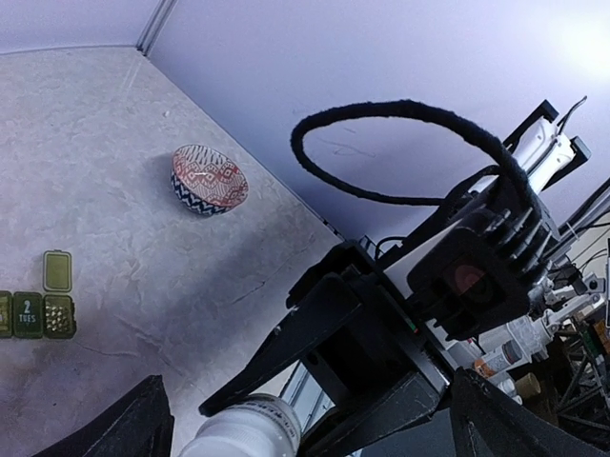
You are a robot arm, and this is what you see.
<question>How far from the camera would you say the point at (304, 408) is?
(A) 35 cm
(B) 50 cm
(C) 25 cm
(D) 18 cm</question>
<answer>(A) 35 cm</answer>
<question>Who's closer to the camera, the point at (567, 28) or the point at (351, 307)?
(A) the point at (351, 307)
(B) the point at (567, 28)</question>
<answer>(A) the point at (351, 307)</answer>
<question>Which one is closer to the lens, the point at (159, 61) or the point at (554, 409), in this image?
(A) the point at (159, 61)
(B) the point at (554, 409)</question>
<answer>(A) the point at (159, 61)</answer>
